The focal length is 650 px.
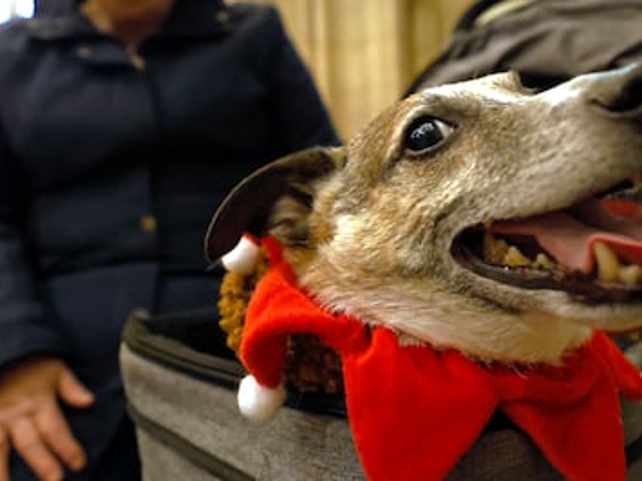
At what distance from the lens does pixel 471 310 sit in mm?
485

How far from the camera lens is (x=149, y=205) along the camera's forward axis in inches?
39.0

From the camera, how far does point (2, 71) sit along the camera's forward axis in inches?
40.7

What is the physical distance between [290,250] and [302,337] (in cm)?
10

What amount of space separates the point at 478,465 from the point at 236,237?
0.83ft

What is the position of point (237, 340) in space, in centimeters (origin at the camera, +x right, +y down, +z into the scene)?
(-7, 9, 59)

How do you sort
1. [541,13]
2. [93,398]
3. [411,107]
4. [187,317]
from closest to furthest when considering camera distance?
[411,107], [187,317], [93,398], [541,13]

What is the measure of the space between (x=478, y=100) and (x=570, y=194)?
124mm

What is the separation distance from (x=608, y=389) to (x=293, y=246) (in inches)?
10.9

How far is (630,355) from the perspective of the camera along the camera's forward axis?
661mm

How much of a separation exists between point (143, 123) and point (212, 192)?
149 millimetres

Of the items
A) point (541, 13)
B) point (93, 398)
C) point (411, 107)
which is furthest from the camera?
point (541, 13)

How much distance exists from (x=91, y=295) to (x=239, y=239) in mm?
515

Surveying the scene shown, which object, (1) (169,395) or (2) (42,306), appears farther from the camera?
(2) (42,306)

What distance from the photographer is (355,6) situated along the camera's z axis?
290cm

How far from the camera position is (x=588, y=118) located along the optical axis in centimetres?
44

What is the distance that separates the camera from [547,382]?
0.45 m

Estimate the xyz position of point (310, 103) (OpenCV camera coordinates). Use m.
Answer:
(-0.02, -0.24, 1.10)

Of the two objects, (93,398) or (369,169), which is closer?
(369,169)

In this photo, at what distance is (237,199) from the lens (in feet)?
1.72

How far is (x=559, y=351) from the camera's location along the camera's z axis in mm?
494

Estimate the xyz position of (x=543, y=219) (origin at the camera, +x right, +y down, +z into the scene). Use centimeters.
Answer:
(17, -2, 49)

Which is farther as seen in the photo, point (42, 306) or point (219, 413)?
point (42, 306)
